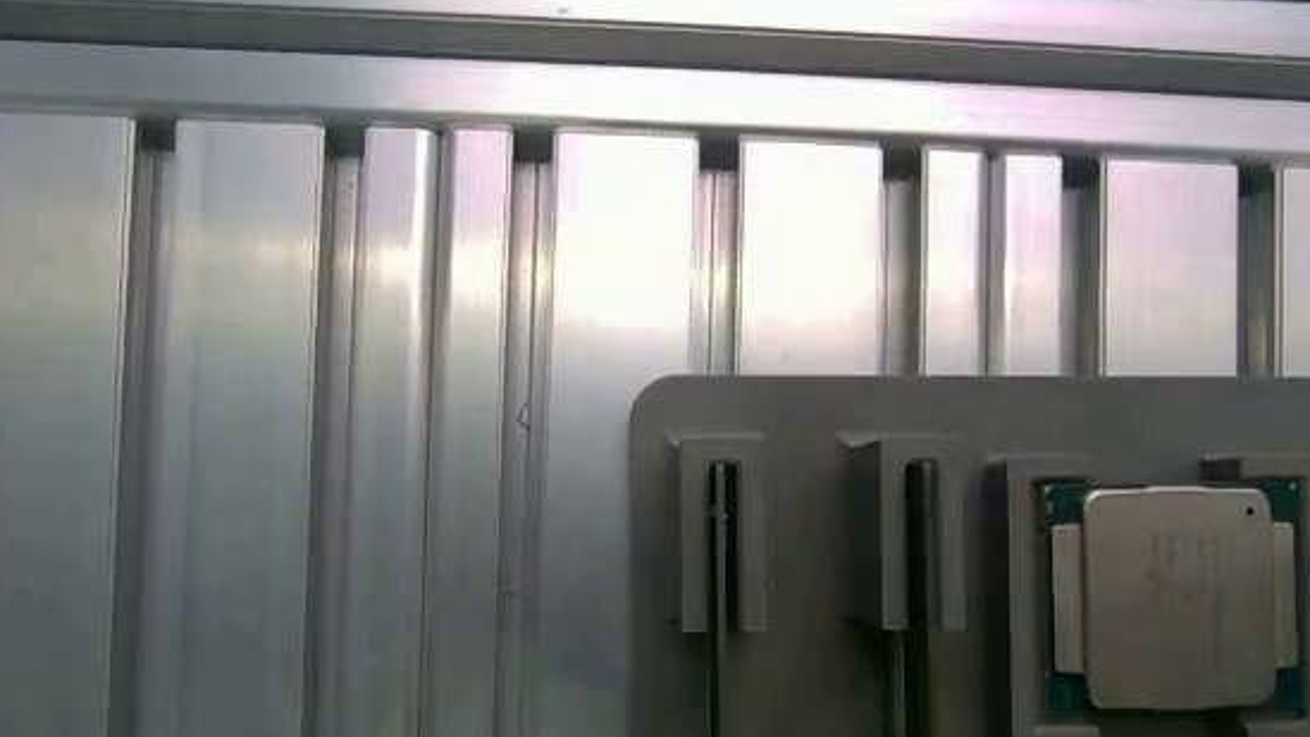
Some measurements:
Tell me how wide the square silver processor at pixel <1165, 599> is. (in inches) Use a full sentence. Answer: Width-wise, the square silver processor at pixel <1165, 599> comes in at 1.5 inches.
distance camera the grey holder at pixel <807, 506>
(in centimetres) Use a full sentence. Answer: From where the picture was taken, the grey holder at pixel <807, 506> is about 19.2 centimetres away.
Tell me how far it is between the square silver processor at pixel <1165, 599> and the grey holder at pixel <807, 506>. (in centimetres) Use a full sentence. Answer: The Euclidean distance from the square silver processor at pixel <1165, 599> to the grey holder at pixel <807, 506> measures 7.1 centimetres.
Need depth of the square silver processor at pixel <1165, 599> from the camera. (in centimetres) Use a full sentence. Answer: The square silver processor at pixel <1165, 599> has a depth from the camera of 18.0 centimetres.
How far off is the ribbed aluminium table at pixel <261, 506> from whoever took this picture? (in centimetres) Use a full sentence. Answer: The distance between the lens and the ribbed aluminium table at pixel <261, 506> is 19.6 centimetres.
